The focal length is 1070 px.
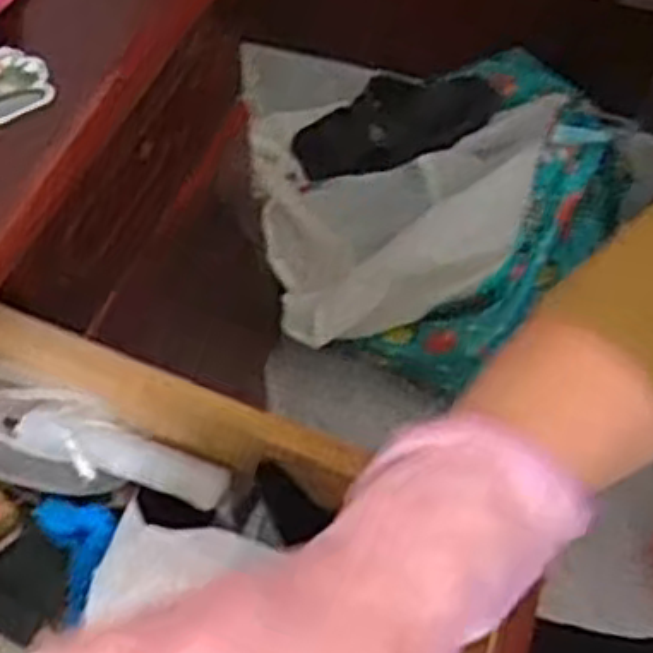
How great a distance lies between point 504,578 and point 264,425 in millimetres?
199

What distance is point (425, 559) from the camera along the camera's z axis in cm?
37.3

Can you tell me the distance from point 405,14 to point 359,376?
0.657m

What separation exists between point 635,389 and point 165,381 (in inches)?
9.39

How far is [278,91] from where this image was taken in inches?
63.09

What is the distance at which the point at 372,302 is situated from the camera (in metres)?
1.280

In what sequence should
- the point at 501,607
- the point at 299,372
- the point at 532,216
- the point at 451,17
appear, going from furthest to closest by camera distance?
the point at 451,17 → the point at 299,372 → the point at 532,216 → the point at 501,607

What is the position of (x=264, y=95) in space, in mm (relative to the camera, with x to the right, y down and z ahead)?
(-92, -347, 1588)

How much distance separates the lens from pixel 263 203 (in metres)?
1.442

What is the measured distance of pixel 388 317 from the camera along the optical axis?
130.0 cm

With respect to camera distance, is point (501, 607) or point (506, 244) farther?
point (506, 244)

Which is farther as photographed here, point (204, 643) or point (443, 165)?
point (443, 165)

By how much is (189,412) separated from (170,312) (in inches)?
28.90

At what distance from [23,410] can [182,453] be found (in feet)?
0.296

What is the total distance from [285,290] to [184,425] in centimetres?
81.8

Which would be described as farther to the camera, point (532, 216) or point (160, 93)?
point (532, 216)

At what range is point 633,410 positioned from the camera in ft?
1.362

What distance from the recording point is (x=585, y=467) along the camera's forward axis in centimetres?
41.6

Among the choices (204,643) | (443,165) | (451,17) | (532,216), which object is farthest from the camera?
(451,17)

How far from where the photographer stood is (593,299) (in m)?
0.422

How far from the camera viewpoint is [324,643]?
0.351 m

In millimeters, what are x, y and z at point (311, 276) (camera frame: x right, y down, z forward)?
(-21, -64, 1366)

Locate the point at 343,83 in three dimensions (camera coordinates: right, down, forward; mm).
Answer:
(26, -375, 1640)
